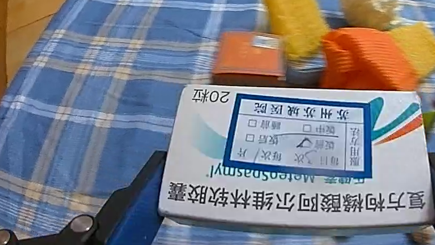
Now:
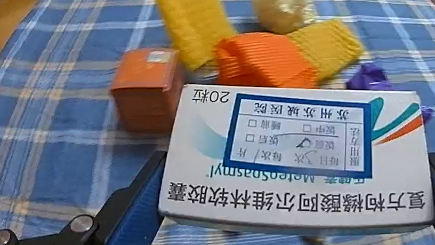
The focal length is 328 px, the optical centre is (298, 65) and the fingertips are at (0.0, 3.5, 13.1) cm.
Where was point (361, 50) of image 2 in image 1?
out of view
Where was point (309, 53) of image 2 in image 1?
[406, 55]
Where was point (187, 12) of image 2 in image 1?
out of view
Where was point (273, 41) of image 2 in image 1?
[380, 39]
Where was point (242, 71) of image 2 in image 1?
[356, 67]
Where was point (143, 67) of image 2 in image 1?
[249, 52]
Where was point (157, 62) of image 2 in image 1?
[264, 47]
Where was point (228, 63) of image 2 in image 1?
[340, 56]
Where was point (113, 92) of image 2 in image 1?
[216, 76]
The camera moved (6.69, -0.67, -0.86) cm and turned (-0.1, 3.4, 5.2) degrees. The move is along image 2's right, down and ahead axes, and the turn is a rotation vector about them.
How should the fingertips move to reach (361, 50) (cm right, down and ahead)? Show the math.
In image 1: out of view, so can't triangulate
Estimated depth ≈ 32.9 cm
Right of the camera = (x - centre x) · depth / focal length = (361 - 298) · 32.9 / 328 = 6.3 cm
Down from the camera = (y - centre y) · depth / focal length = (50 - 65) · 32.9 / 328 = -1.5 cm
From the fingertips = (right, down, depth) - fingertips = (6.3, -1.5, 32.9) - (0.0, 3.5, 13.1) = (6.3, -5.0, 19.8) cm
Would the fingertips close on that exact spot? no
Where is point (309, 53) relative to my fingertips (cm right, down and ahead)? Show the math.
In image 1: (406, 55)
Lens distortion: small
Corrected for the turn = (406, 55) rotated by (0.1, -3.4, -5.2) degrees = (384, 46)
Disparity in x = 384 - 309 = 75 px
Pixels from centre = 384 - 298 = 86 px
Depth = (focal length · move right - pixels from centre · move ahead) / disparity = (328 · 6.69 - 86 · (-0.86)) / 75 = (2194.32 - (-73.96)) / 75 = 2268.28 / 75 = 30.2 cm
Right of the camera = (x - centre x) · depth / focal length = (309 - 298) · 30.2 / 328 = 1.0 cm
Down from the camera = (y - centre y) · depth / focal length = (53 - 65) · 30.2 / 328 = -1.1 cm
From the fingertips = (right, down, depth) - fingertips = (1.0, -1.1, 30.2) - (0.0, 3.5, 13.1) = (1.0, -4.6, 17.1) cm
Would the fingertips close on that exact spot? no
